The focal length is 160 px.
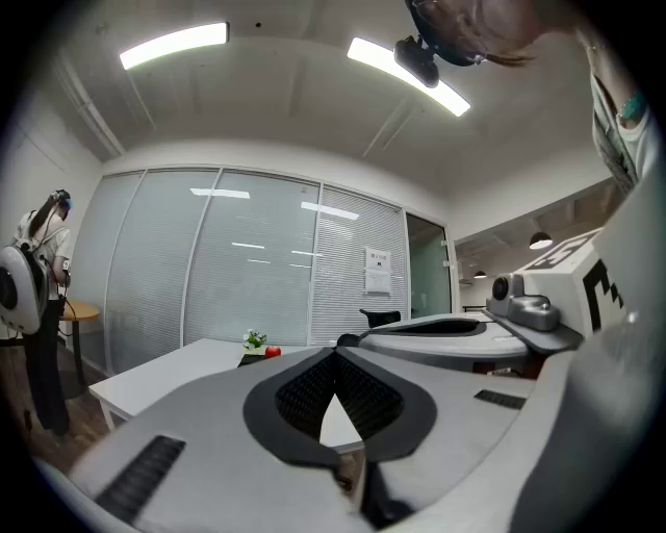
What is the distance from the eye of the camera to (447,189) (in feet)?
7.902

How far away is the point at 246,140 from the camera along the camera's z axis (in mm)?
1531

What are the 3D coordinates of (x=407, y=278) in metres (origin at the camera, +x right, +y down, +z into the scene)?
(0.872, 0.137, 1.753)

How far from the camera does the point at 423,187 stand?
88.95 inches

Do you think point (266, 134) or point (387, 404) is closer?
point (387, 404)

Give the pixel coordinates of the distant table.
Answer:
[178, 371]

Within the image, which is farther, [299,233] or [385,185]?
[385,185]

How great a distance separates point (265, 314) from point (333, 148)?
87.86 inches

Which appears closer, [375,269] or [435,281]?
[375,269]

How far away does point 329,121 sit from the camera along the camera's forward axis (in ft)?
6.452

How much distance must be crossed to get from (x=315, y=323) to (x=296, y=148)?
2.090 metres

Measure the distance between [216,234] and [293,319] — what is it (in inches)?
41.90

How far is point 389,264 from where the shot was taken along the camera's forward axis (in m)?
1.710

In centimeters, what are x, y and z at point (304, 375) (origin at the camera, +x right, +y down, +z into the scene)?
(-1.6, 5.9, 7.4)

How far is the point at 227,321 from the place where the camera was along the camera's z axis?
3.762 ft

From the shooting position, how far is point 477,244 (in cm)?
263.4

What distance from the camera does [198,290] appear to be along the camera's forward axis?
1114mm

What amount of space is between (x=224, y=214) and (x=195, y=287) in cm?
73.6
